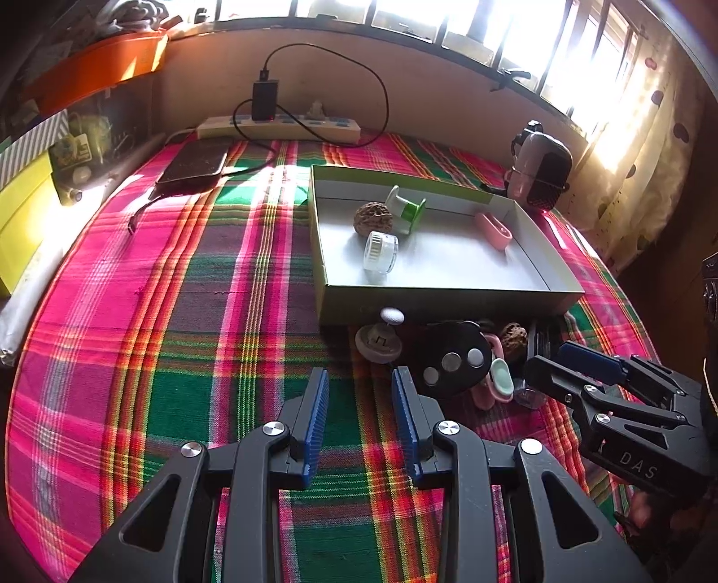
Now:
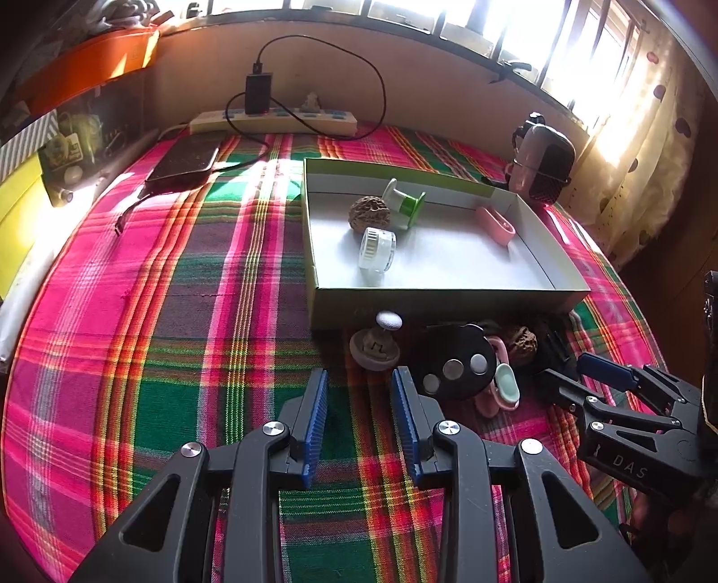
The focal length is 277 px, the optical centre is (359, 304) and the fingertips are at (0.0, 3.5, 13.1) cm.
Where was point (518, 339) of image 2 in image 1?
[507, 332]
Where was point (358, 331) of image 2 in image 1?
[363, 326]
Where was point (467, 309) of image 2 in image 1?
[466, 308]
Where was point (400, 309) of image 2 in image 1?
[402, 306]
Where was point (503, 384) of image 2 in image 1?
[498, 377]
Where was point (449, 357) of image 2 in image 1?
[448, 350]
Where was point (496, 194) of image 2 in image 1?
[495, 201]
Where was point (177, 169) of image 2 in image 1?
[186, 172]
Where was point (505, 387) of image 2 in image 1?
[501, 380]
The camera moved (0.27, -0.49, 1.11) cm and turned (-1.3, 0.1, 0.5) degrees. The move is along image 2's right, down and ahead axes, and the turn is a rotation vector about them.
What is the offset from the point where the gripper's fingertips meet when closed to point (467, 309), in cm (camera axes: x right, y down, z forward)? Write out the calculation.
Match in image 1: (466, 308)
Lens distortion: small
With the camera's turn undone = (466, 308) rotated by (1.3, -0.1, -0.5) degrees = (465, 301)
Parallax in y = 301 - 309 = -8 px, too small to triangulate
Depth ≈ 16.1 cm
Right of the camera ≈ 6.7 cm
Down from the camera ≈ 0.3 cm
From the fingertips = (right, down, depth) - fingertips = (6.7, 0.3, 16.1) - (0.0, 3.5, 13.1) = (6.7, -3.2, 3.0) cm
Between the fingers? no
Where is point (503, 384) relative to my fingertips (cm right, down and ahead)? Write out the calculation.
Match in image 1: (498, 377)
Lens distortion: too large to triangulate
Depth ≈ 12.6 cm
Right of the camera ≈ 7.5 cm
Down from the camera ≈ 4.1 cm
From the fingertips = (right, down, depth) - fingertips = (7.5, 4.1, 12.6) - (0.0, 3.5, 13.1) = (7.5, 0.6, -0.5) cm
Between the fingers? no
